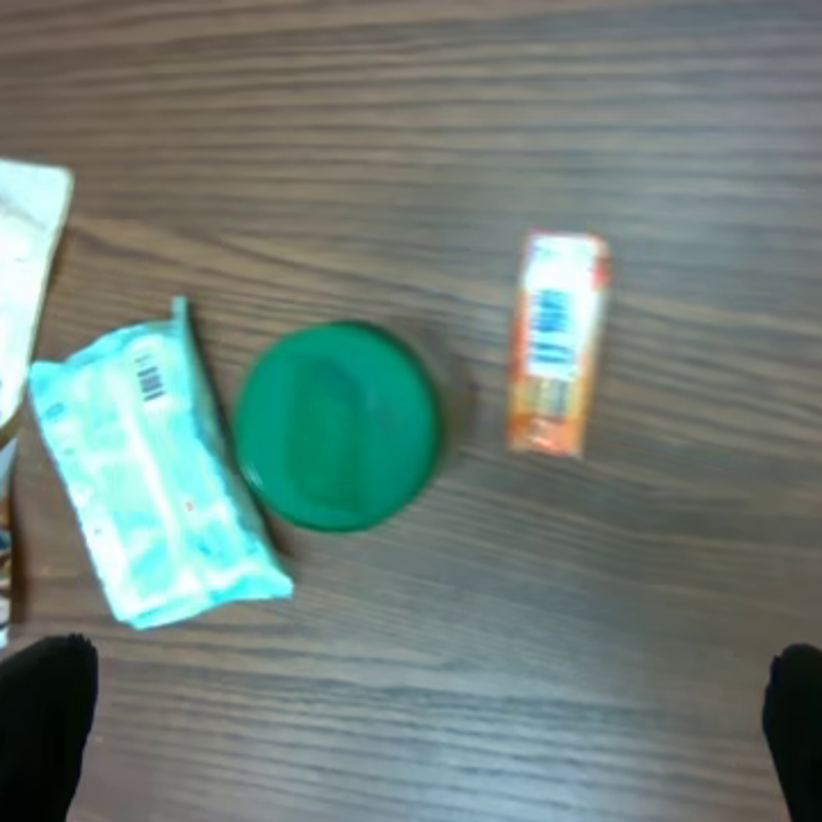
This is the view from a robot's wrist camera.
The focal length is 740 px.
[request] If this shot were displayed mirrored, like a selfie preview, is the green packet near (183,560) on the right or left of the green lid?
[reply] right
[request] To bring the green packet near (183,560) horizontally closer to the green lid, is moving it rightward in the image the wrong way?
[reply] no
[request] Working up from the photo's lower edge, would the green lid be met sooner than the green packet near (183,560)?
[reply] no
